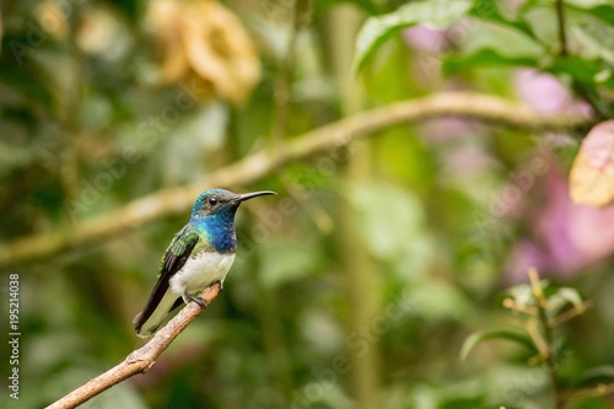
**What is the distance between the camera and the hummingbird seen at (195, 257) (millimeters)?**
Around 624 mm

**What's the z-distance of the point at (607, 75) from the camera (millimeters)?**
Around 921 mm

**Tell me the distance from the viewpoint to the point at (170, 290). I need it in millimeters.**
Around 614 mm

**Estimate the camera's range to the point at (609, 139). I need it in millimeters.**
Around 848 mm

